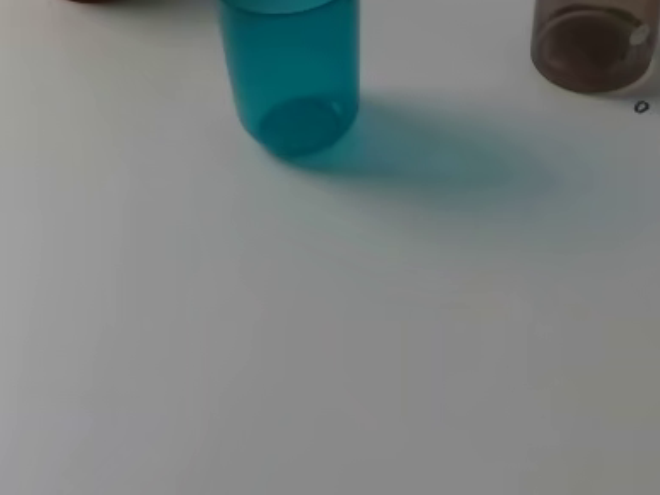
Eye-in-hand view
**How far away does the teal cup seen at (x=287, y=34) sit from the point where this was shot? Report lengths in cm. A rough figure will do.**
The camera is 38cm from the teal cup seen at (x=287, y=34).

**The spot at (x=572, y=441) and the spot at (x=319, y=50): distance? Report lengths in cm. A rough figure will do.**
The distance is about 16cm.

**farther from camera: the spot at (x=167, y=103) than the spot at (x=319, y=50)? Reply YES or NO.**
YES

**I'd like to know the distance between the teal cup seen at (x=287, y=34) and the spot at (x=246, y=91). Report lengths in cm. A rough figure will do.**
Close to 4cm.

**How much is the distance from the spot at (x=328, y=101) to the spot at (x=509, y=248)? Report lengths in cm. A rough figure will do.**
Just about 9cm.

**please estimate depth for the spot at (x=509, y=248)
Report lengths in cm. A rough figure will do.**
The spot at (x=509, y=248) sits about 40cm away.

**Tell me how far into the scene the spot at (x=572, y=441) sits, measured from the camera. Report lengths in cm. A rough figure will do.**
35cm or so.

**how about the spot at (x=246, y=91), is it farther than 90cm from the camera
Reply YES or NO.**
NO

